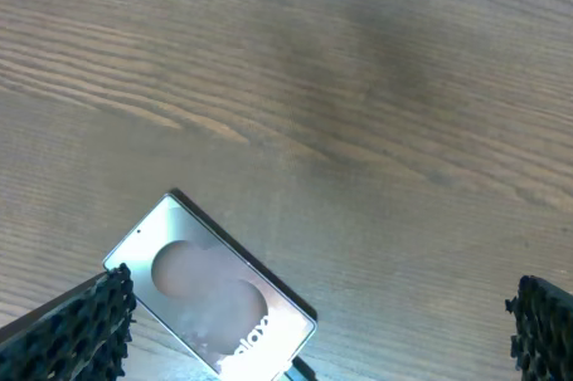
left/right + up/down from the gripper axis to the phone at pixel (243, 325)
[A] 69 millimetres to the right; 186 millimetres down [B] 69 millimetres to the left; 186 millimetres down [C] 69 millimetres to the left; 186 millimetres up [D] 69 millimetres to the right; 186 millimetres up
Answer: [B]
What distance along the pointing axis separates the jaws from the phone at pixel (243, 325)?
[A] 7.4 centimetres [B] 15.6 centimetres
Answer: [B]
